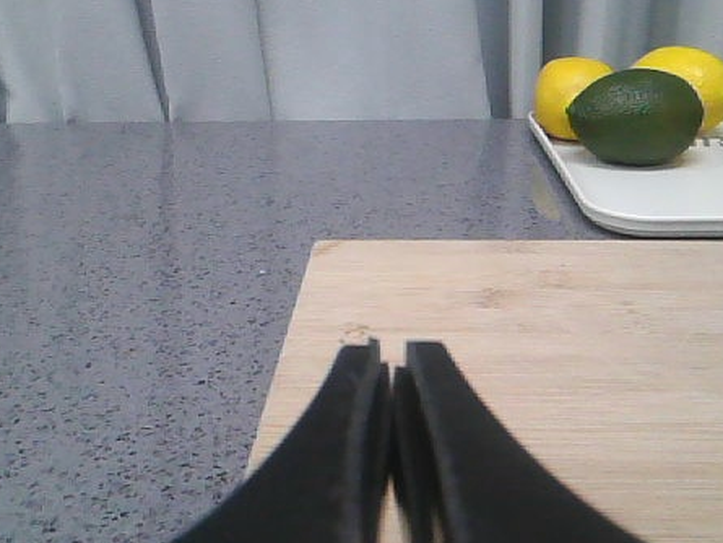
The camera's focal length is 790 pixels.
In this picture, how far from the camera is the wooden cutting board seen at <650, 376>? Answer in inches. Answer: 10.7 in
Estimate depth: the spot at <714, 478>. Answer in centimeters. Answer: 22.6 cm
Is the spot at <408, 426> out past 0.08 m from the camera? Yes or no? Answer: yes
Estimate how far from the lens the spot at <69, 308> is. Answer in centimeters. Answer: 36.9 cm
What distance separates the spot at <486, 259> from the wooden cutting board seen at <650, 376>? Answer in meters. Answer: 0.109 m
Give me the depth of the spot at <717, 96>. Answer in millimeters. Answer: 569 mm
